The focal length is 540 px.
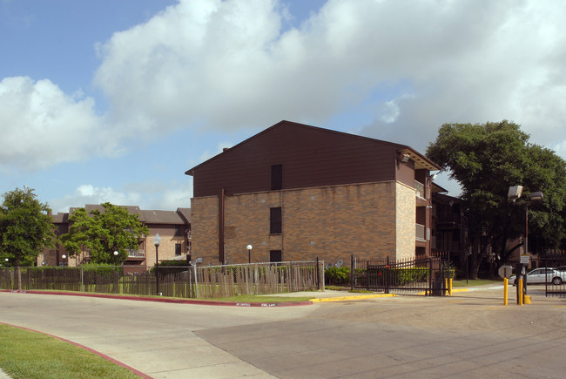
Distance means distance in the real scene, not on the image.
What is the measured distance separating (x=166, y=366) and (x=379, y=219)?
26358mm

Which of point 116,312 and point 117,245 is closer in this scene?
point 116,312

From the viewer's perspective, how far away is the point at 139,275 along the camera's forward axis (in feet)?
88.6

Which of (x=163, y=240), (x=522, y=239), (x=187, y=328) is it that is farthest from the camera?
(x=163, y=240)

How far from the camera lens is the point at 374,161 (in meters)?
34.7

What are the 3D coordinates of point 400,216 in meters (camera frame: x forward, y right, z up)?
(34.38, 7.47, -1.72)

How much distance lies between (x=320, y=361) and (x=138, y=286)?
1950 cm

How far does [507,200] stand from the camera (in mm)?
42469

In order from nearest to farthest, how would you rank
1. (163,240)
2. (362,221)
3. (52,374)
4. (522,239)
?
(52,374) < (362,221) < (522,239) < (163,240)

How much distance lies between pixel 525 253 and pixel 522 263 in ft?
5.32

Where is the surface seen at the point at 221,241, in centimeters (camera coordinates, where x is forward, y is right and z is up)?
(4084, -465, -396)

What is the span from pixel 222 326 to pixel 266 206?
985 inches

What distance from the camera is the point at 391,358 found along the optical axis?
952 cm

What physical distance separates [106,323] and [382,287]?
1502 centimetres

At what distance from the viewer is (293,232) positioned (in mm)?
37750

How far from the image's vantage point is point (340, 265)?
34.7 metres

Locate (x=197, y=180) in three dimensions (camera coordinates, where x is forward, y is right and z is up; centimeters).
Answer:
(4316, -687, 70)

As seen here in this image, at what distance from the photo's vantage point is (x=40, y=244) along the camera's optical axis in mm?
39469

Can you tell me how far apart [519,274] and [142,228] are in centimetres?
4702

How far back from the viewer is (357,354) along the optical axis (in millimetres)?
9922

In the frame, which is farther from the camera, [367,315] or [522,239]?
[522,239]

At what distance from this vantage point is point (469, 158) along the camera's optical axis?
45438mm

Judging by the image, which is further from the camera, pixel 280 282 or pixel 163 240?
pixel 163 240
